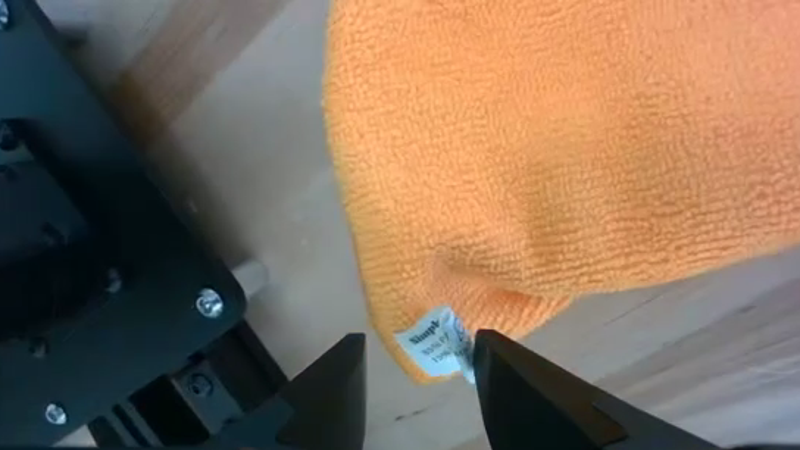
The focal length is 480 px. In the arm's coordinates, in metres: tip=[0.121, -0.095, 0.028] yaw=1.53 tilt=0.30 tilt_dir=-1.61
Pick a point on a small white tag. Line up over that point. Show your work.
Small white tag: pixel (436, 343)
Spot straight below the gripper: (423, 339)
Offset right in the image ≈ 0.003 m
Offset up in the image ≈ -0.001 m
Image right, in the arm's axes = (cos(yaw), sin(yaw)) = (cos(1.53), sin(1.53)) = (0.041, 0.999)
Image up, in the arm's axes = (-sin(yaw), cos(yaw)) = (-0.999, 0.041)
Move = offset right · image right + offset up · image up = 0.003 · (0.041, 0.999) + (-0.001) · (-0.999, 0.041) = (0.001, 0.003) m
New position = tip + move = (0.121, -0.095) + (0.001, 0.003) = (0.122, -0.092) m
Length of the move = √(0.001² + 0.003²) = 0.003 m
Lined up before moving (within 0.02 m)? 0.003 < 0.02, so yes
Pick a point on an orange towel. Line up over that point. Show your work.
Orange towel: pixel (586, 146)
Spot straight below the gripper: (423, 339)
Offset right in the image ≈ 0.033 m
Offset up in the image ≈ 0.044 m
Image right, in the arm's axes = (cos(yaw), sin(yaw)) = (cos(1.53), sin(1.53)) = (0.041, 0.999)
Image up, in the arm's axes = (-sin(yaw), cos(yaw)) = (-0.999, 0.041)
Move = offset right · image right + offset up · image up = 0.033 · (0.041, 0.999) + 0.044 · (-0.999, 0.041) = (-0.043, 0.035) m
New position = tip + move = (0.121, -0.095) + (-0.043, 0.035) = (0.078, -0.060) m
Length of the move = √((-0.043)² + 0.035²) = 0.055 m
Lined up before moving (within 0.02 m)? 0.055 ≥ 0.02, so no
